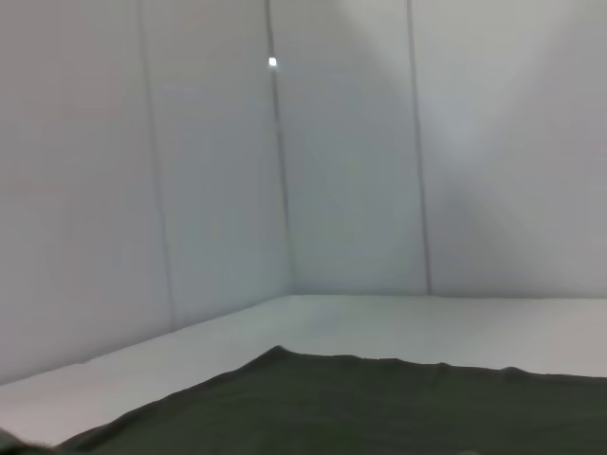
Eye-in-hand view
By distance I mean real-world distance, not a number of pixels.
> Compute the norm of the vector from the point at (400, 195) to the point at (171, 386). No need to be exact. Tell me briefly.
Approximately 673 mm.
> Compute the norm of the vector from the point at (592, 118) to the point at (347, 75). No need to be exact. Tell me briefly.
Approximately 527 mm.
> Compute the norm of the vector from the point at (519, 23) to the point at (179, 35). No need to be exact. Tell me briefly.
Approximately 679 mm.
